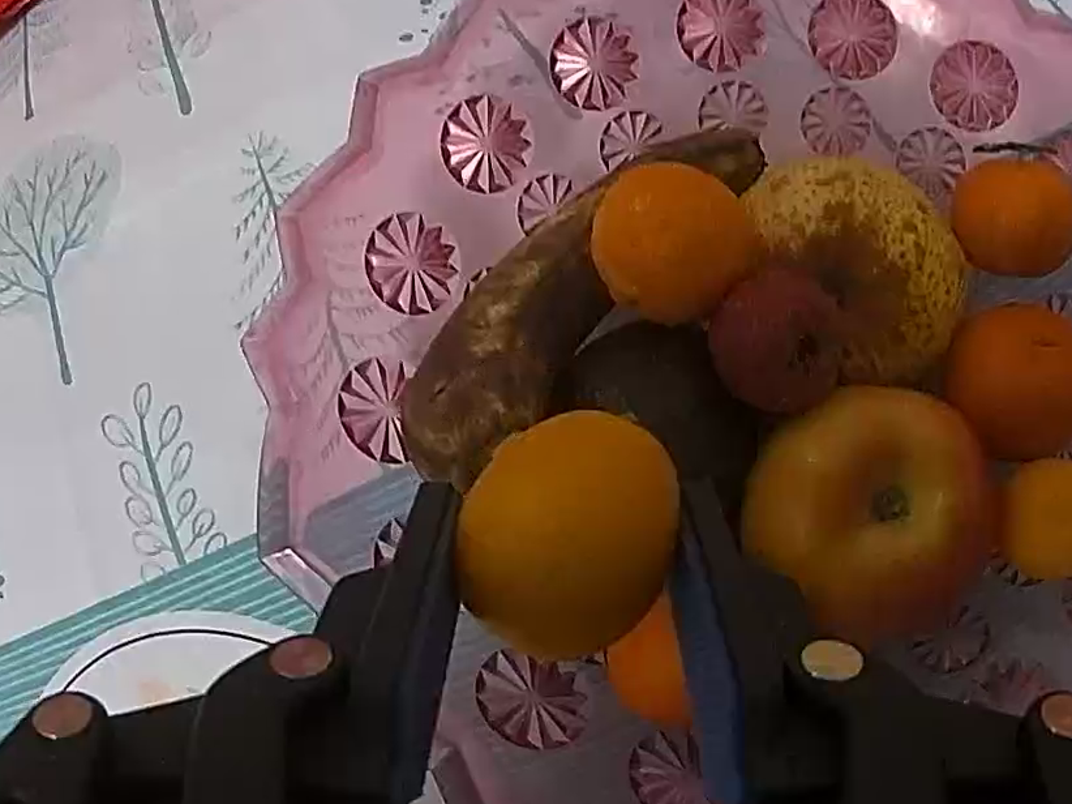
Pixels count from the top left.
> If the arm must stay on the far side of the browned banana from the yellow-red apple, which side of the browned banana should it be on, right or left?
left
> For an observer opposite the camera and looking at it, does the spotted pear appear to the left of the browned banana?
yes
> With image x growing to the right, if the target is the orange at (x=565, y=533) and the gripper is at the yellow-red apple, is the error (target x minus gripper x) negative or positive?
negative
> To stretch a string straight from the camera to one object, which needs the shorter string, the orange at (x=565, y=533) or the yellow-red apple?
the orange
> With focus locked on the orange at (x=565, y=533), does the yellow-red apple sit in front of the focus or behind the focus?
behind the focus
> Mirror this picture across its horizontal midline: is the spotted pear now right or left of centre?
right
